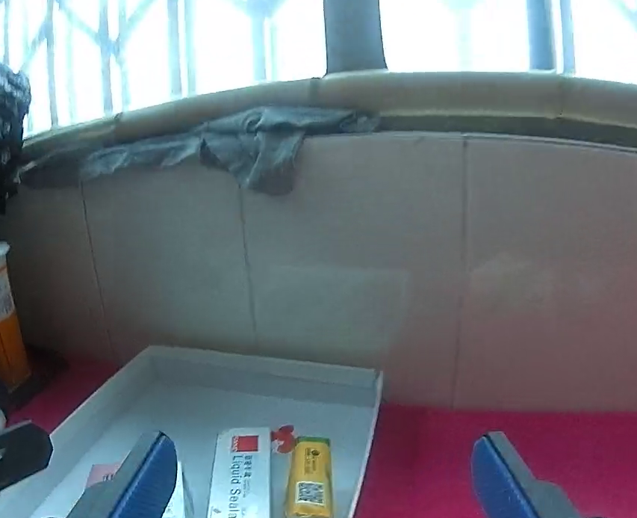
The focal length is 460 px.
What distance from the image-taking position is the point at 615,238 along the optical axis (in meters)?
0.335

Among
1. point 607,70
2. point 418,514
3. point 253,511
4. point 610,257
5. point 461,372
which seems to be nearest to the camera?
point 253,511

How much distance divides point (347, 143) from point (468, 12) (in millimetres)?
306

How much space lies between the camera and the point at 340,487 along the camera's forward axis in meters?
0.320

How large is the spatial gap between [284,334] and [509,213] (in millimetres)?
238

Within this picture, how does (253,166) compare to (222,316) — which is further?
(222,316)

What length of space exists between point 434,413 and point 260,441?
17.2cm

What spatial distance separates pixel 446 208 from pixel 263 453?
0.242 metres

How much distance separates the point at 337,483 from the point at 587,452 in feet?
0.725

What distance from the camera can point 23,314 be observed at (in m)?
0.545

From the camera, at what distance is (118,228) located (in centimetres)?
46.2

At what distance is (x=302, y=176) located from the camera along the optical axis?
1.295 ft

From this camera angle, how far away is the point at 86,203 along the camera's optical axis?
1.524 ft

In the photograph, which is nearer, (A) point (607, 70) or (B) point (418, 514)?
(B) point (418, 514)

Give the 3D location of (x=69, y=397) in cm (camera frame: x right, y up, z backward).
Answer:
(-28.0, -14.7, -44.3)

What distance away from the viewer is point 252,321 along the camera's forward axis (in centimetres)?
44.9

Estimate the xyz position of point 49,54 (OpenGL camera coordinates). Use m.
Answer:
(-0.478, 0.383, -0.669)

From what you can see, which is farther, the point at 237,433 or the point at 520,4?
the point at 520,4

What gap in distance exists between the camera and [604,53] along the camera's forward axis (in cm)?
48.0

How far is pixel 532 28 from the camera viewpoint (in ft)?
1.462

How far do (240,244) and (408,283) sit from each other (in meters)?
0.159

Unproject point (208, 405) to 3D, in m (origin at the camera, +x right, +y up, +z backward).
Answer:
(-0.109, -0.142, -0.429)

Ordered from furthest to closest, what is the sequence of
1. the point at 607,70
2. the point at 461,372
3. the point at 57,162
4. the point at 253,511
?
the point at 607,70 → the point at 57,162 → the point at 461,372 → the point at 253,511
